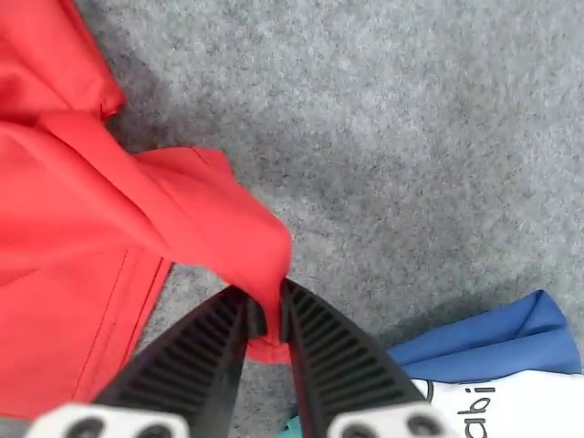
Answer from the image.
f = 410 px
- distance camera the spot at (324,182)
A rough figure will do. Reply in plain English.
- Looks like 0.24 m.
- Please tell me the depth of the spot at (532,378) as seen from the camera. A rough figure will do. Reply in plain English.
- I'd estimate 0.23 m.
- Is the separation between the spot at (512,304) and the camera under 0.2 m?
- Nope.
